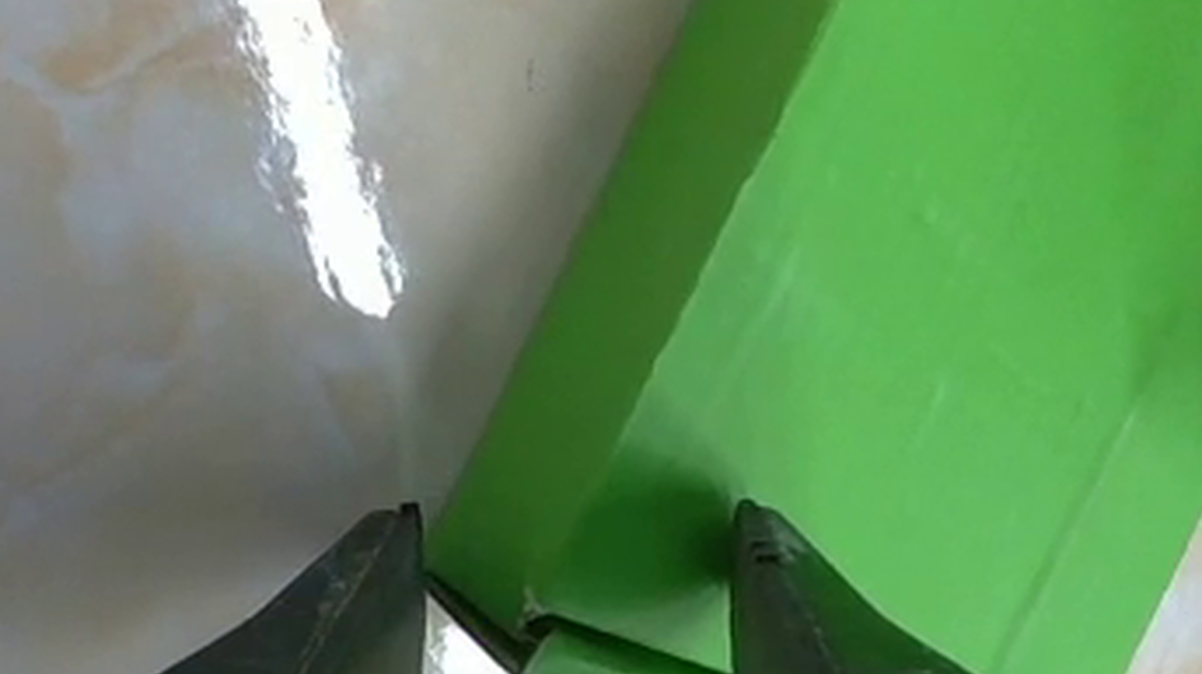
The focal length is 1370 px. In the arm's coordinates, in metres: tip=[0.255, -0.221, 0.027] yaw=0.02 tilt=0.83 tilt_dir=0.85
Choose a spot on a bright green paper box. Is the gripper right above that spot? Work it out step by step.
Bright green paper box: pixel (945, 263)
Spot straight below the gripper: (571, 544)
Error right in the image ≈ 0.046 m
Error up in the image ≈ 0.027 m
Image right, in the arm's axes = (cos(yaw), sin(yaw)) = (cos(0.02), sin(0.02)) = (1.000, 0.020)
Image up, in the arm's axes = (-sin(yaw), cos(yaw)) = (-0.020, 1.000)
Move = error right × image right + error up × image up = 0.046 × (1.000, 0.020) + 0.027 × (-0.020, 1.000) = (0.045, 0.028) m
Target = tip + move = (0.255, -0.221) + (0.045, 0.028) = (0.300, -0.193) m
Length of the move = √(0.045² + 0.028²) = 0.053 m
Lined up (within 0.02 m)? 0.053 ≥ 0.02, so no
